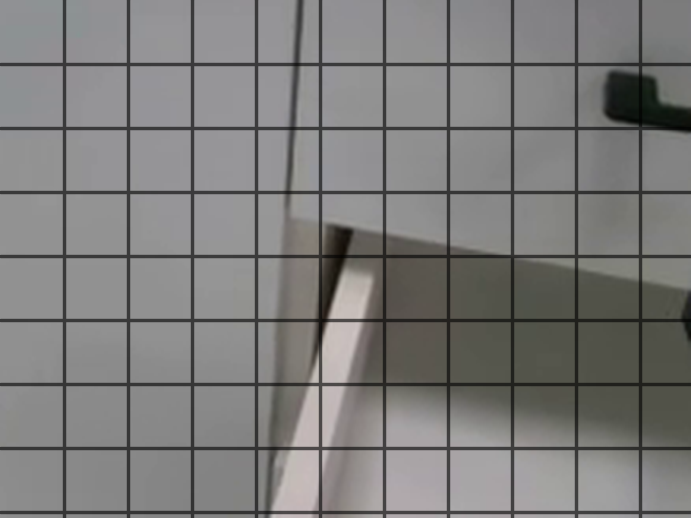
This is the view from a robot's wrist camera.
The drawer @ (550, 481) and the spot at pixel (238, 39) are 35 centimetres apart.
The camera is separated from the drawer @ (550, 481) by 66 centimetres.
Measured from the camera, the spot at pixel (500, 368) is 72 centimetres away.
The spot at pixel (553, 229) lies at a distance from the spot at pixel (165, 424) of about 30 centimetres.
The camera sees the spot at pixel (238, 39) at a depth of 49 centimetres.
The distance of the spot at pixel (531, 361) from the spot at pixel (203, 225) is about 28 centimetres.
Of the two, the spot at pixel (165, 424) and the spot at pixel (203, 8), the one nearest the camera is the spot at pixel (203, 8).
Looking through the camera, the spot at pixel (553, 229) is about 53 centimetres away.
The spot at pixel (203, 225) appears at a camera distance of 56 centimetres.
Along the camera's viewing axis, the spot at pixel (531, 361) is 72 centimetres out.
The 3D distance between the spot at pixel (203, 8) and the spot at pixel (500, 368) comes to 35 centimetres.
